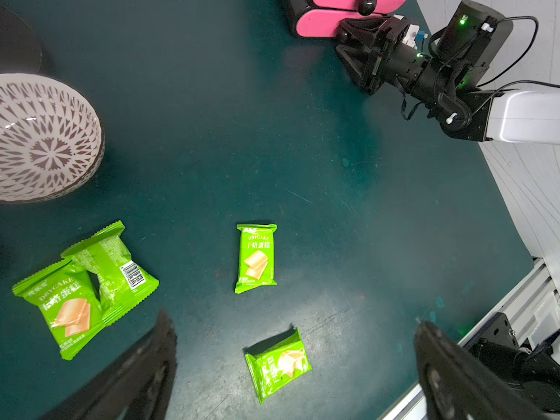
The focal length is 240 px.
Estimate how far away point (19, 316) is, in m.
0.226
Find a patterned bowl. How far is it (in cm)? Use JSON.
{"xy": [28, 127], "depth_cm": 24.4}
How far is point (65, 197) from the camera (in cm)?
25.7
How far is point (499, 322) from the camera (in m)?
0.443
